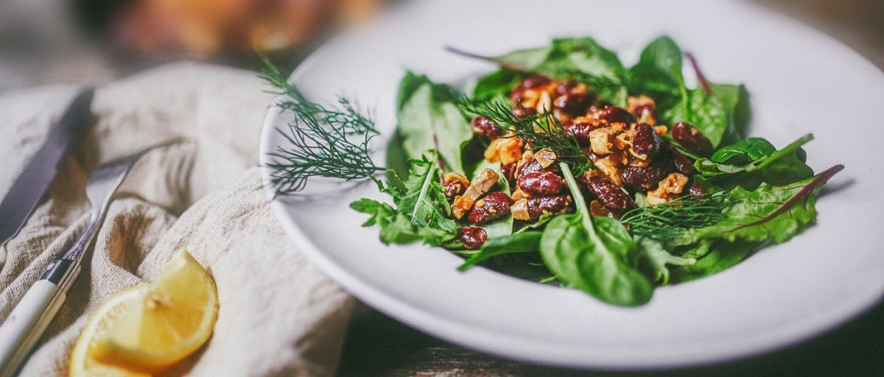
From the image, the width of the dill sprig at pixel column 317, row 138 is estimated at 4.5 centimetres.
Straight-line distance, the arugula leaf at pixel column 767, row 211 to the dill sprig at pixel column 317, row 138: 17.0 centimetres.
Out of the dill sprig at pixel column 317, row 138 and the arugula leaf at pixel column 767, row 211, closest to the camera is the arugula leaf.
